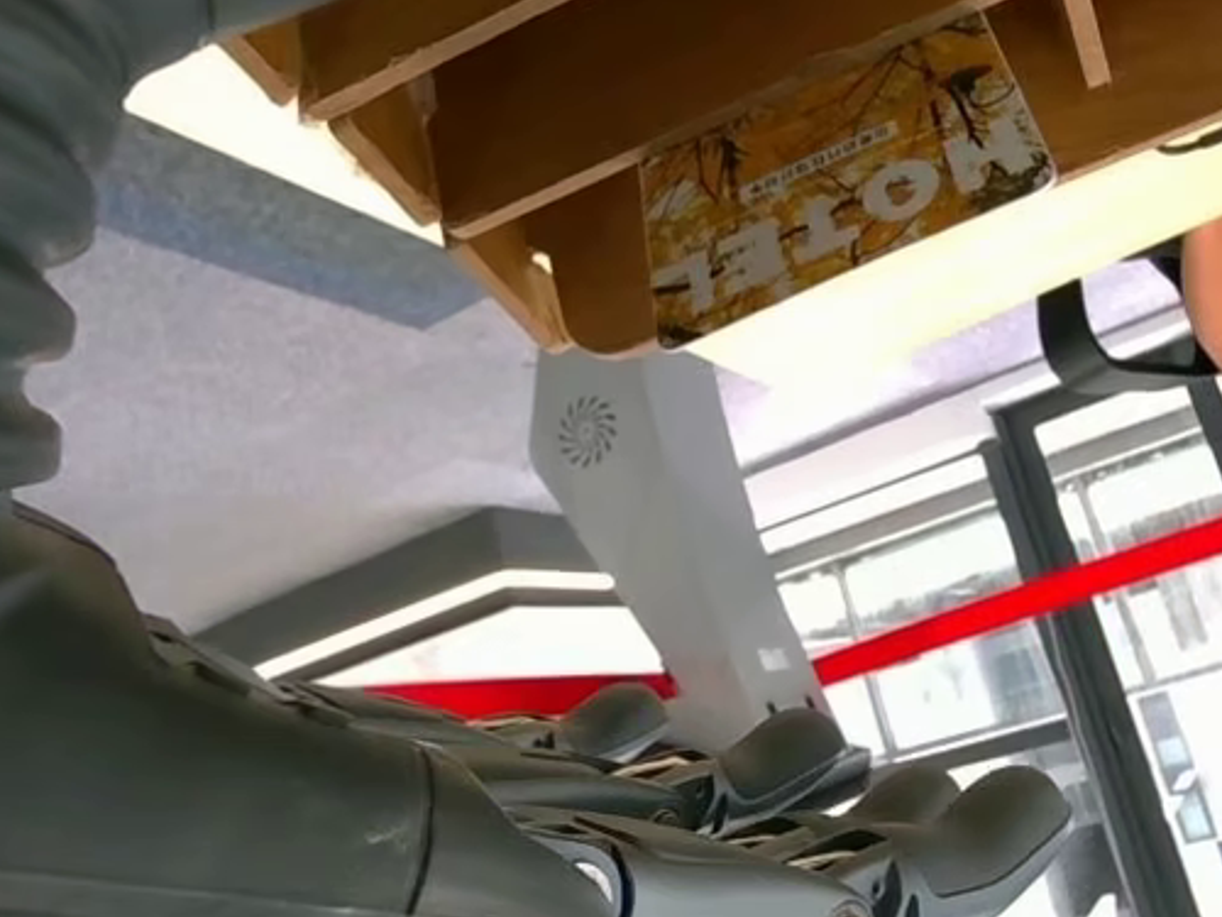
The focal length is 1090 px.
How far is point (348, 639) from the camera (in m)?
3.504
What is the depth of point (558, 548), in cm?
348.1
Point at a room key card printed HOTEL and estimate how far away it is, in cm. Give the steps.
Location: (885, 150)
Edges: (648, 256), (1019, 93)
Apparent size = √((1019 - 648)² + (256 - 93)²) = 405 px
Physical size ≈ 5.5 cm
Depth = focal length × physical size / apparent size = 1090 × 5.5 / 405 = 14.8 cm
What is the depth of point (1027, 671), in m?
3.552
